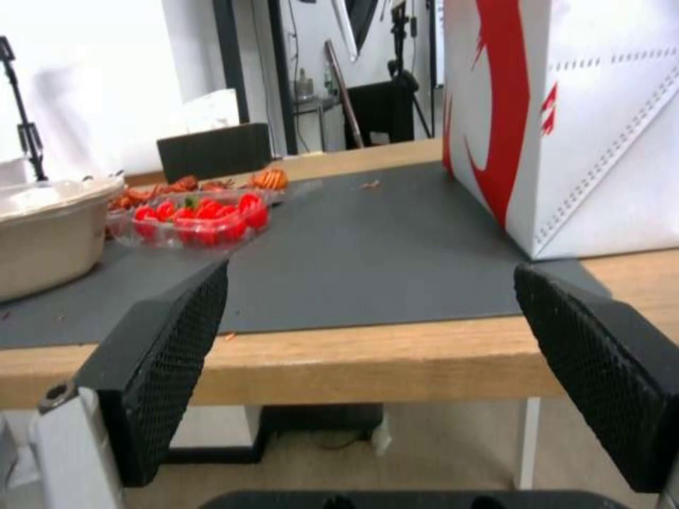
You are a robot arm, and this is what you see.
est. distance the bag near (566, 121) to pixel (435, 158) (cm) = 38.3
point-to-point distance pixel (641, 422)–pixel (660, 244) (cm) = 21.5
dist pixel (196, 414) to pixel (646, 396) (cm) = 129.0
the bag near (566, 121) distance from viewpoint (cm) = 20.8
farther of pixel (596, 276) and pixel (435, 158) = pixel (435, 158)
